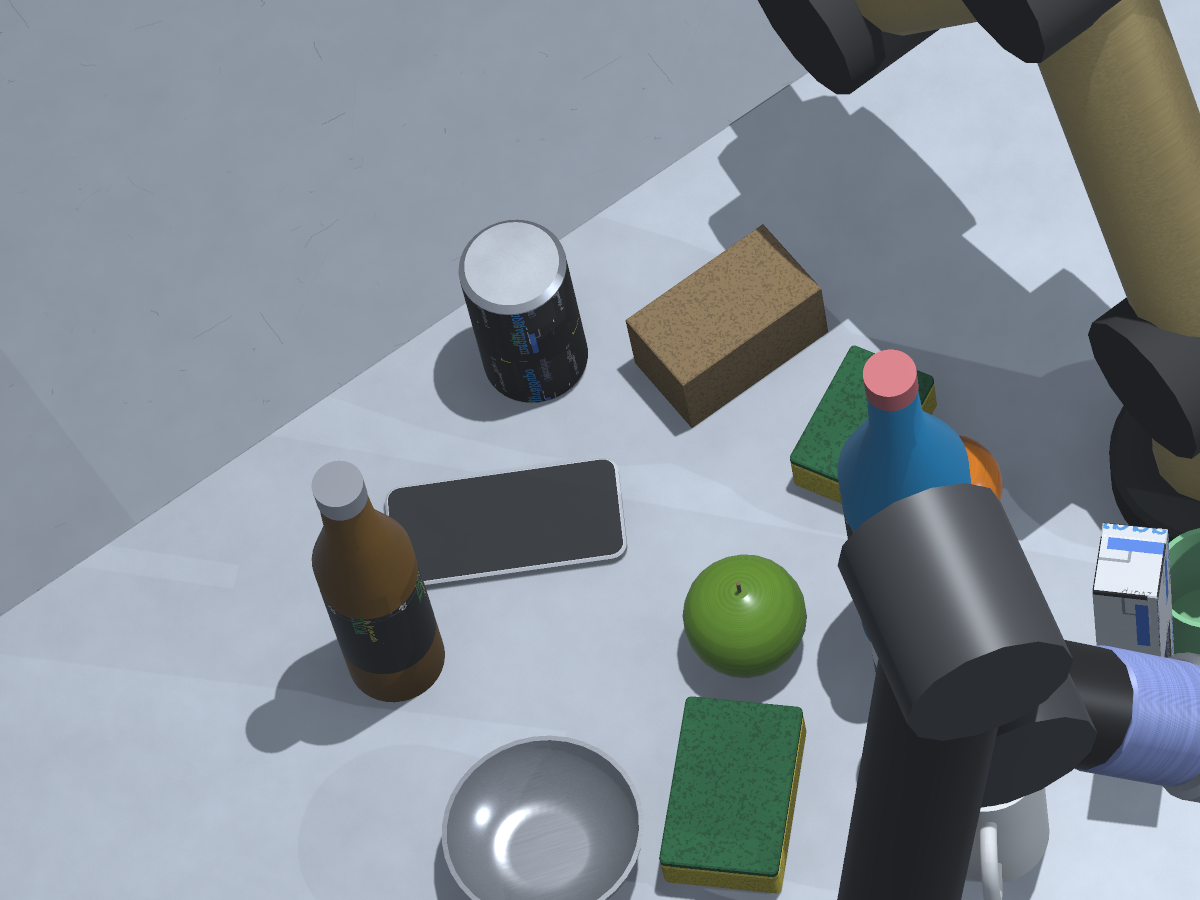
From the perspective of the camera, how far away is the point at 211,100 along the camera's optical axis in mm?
4531

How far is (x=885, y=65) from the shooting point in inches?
125.49

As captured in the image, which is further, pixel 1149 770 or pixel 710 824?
pixel 710 824

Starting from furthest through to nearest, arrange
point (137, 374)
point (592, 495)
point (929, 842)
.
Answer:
1. point (137, 374)
2. point (592, 495)
3. point (929, 842)

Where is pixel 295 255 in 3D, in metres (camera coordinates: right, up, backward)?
(-0.248, 0.158, -4.452)

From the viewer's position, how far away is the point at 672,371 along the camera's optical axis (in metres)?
3.343

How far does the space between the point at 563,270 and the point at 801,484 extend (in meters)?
0.199

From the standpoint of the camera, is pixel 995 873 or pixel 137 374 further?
pixel 137 374

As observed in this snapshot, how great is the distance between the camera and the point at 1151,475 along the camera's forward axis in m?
3.297

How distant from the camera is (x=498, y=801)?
3272mm

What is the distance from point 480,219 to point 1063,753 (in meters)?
1.852

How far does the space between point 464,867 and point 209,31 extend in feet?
4.815

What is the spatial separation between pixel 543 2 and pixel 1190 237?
5.010ft

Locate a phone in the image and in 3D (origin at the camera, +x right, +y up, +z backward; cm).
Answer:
[513,521], at (-5.3, -4.4, -336.2)

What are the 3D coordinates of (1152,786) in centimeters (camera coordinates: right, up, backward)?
(32.7, -19.9, -324.0)

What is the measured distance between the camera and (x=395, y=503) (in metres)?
3.378

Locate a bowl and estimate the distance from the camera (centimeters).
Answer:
[543, 823], 327.0 centimeters

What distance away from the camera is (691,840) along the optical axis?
126.92 inches

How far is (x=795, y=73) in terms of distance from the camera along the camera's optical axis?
14.692ft
